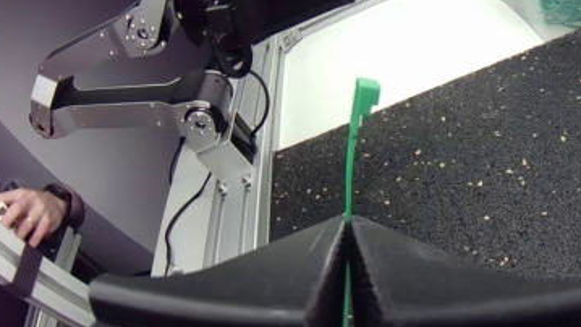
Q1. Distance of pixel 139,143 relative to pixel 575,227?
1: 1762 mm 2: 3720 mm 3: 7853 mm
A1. 1

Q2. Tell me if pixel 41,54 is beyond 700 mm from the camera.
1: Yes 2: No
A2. 1

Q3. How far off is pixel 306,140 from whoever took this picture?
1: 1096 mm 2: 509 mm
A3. 2

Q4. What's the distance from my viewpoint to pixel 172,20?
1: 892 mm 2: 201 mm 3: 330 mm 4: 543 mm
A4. 3

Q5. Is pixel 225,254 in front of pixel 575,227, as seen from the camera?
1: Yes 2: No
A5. 2

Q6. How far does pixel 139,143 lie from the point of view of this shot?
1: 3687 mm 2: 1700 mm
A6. 2

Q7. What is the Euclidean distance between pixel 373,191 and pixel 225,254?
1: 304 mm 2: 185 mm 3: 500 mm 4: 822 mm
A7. 2

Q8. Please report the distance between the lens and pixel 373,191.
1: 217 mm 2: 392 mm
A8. 2

